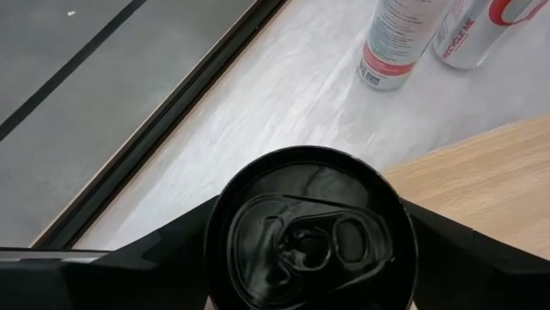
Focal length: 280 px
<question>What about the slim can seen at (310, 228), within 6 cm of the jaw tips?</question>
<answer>Yes.</answer>
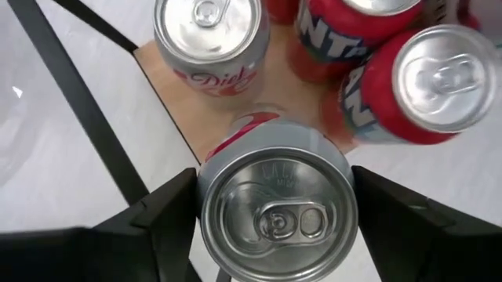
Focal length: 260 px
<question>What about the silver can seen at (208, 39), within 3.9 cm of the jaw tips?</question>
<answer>No.</answer>
